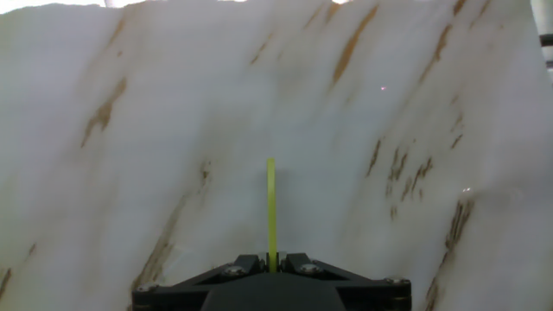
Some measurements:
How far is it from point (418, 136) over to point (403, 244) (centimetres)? 7.8 centimetres.
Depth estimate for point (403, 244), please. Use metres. 0.278 metres.
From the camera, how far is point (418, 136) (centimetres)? 28.8 centimetres.
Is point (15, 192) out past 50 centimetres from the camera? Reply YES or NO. NO.
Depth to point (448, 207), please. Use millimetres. 284 millimetres.
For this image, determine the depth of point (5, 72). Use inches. 10.6 inches.
